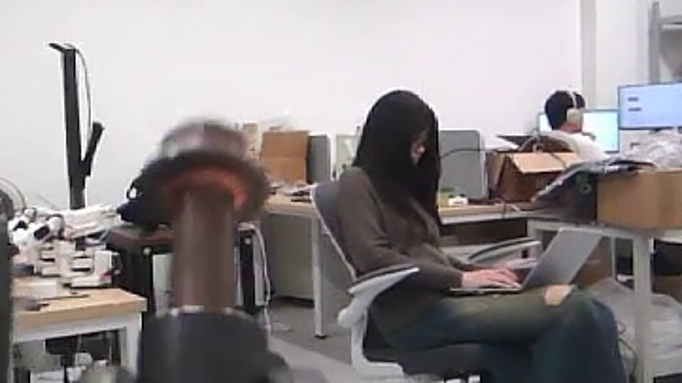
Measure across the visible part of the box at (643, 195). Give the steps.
Real size ≈ 21.2 cm
Edges: (643, 170), (643, 229)
Size in pixels = 229 - 170 = 59 px
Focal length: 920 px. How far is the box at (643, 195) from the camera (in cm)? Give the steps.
Depth = focal length × real size / size in pixels = 920 × 21.2 / 59 = 330.6 cm
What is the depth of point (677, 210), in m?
3.360
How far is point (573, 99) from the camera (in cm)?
579.1
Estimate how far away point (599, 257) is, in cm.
359.5
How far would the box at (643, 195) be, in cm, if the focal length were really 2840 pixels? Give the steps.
Depth = focal length × real size / size in pixels = 2840 × 21.2 / 59 = 1020.5 cm
